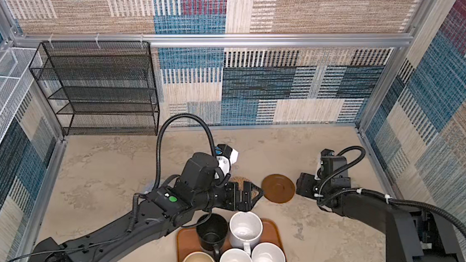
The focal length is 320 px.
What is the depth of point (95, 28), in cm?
94.4
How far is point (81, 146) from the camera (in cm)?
120.1
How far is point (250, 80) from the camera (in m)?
1.115
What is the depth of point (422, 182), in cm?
94.7
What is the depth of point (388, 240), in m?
0.530
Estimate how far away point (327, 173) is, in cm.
79.7
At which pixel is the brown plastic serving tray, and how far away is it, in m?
(218, 261), 0.788 m
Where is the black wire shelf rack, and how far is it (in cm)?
(93, 88), 111.5 cm
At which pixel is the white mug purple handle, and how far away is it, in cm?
(268, 259), 86.6 cm
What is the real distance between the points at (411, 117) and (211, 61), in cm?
65.4
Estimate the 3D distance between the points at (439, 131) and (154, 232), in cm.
83.4
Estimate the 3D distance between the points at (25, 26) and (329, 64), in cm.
96.6
